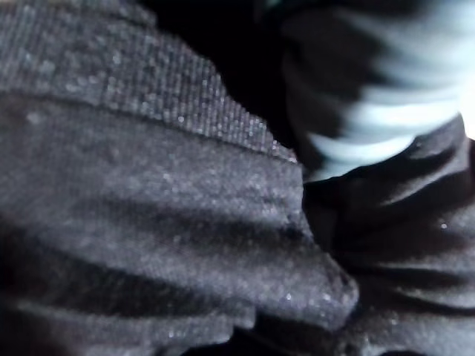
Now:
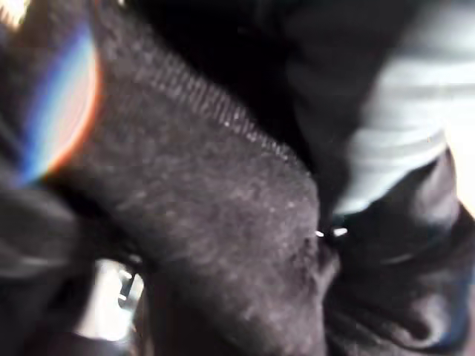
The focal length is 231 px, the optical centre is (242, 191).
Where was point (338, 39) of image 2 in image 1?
moved
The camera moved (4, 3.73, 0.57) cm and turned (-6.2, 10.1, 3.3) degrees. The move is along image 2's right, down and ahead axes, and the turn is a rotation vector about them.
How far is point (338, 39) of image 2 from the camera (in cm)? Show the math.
Same point in image 1: it moved, so can't triangulate
Depth ≈ 6.0 cm
